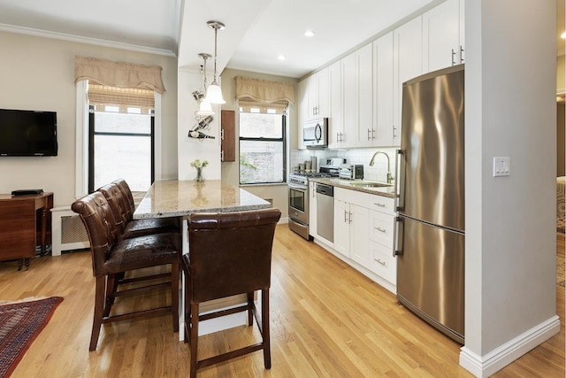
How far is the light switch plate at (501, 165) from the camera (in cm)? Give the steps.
Endpoints: (501, 156), (501, 177)
Physical size ≈ 11.7 cm
Apparent size = 177 - 156 = 21 px
Focal length ≈ 290 px
Distance from the camera = focal length * physical size / apparent size = 290 * 11.7 / 21 = 161.6 cm
